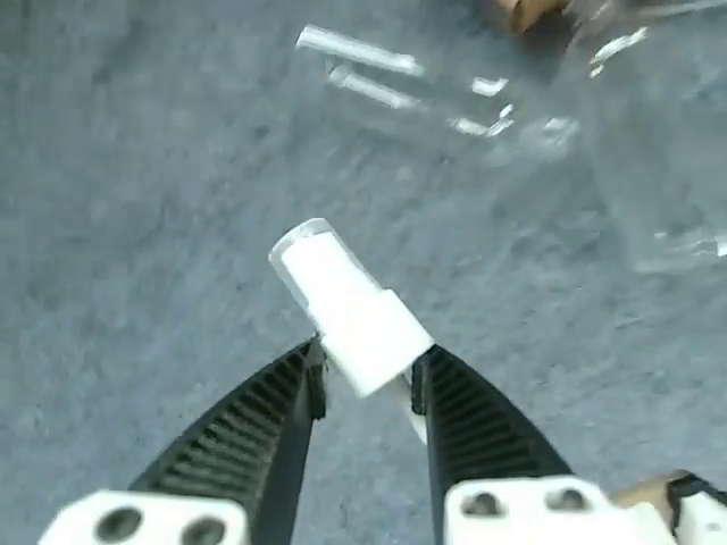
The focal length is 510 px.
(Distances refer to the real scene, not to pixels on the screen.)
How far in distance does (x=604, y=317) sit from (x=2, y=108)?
1.067 ft

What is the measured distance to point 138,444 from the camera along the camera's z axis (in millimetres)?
295

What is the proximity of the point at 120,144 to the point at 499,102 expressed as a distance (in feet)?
0.619

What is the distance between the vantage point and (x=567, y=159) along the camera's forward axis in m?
0.217

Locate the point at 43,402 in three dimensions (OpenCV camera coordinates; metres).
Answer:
(-0.191, 0.077, 0.306)

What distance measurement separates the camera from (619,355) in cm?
22.6

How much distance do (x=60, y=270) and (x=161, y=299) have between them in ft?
0.210

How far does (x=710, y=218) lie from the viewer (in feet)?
0.683

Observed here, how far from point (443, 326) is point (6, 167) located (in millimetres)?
254

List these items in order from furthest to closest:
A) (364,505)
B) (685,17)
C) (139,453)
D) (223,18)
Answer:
(139,453) > (364,505) > (223,18) > (685,17)

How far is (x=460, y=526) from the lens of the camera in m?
0.071

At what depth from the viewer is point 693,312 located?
21.6cm

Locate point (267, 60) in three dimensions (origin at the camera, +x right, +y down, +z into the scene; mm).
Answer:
(-45, -99, 240)

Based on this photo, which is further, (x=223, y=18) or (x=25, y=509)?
(x=25, y=509)

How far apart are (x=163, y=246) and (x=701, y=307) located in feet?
0.832

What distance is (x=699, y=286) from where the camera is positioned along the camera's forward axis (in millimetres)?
213

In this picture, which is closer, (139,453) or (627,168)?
(627,168)

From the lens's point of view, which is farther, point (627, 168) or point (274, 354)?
point (274, 354)

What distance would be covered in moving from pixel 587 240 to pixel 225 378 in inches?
7.54

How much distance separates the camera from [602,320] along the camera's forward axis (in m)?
0.225

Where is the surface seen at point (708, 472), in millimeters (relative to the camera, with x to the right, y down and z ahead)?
(152, 88, 225)

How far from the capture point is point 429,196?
0.233 metres

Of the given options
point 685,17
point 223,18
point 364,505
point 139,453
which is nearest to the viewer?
point 685,17
